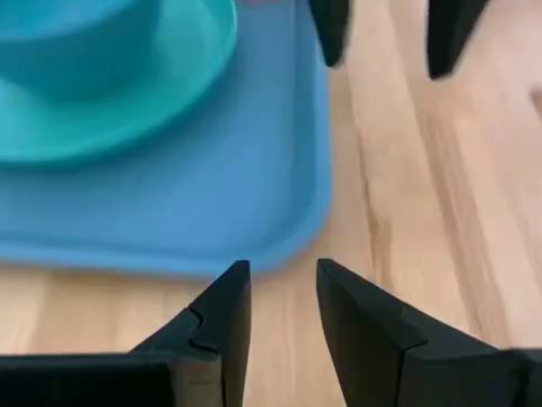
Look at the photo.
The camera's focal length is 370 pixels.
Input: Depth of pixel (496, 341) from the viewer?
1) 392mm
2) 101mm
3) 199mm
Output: 3
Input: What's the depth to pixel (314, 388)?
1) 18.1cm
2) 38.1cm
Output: 1
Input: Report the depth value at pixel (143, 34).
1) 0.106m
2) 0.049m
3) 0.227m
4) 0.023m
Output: 3
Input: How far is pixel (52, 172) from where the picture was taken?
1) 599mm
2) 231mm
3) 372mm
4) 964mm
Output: 2
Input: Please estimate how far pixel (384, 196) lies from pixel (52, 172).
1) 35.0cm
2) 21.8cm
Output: 2
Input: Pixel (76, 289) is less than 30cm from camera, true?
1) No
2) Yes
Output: 2
